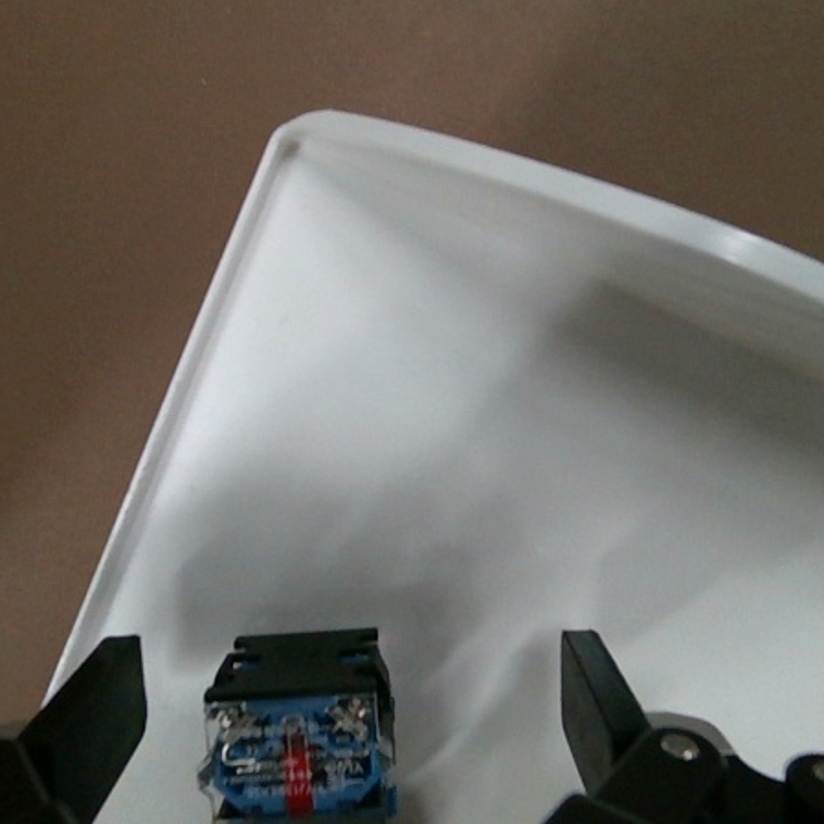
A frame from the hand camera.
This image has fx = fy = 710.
In this camera frame, the fingers aim at the button located at (298, 744) once they move down.
From the hand's current position, the button located at (298, 744) is to the left.
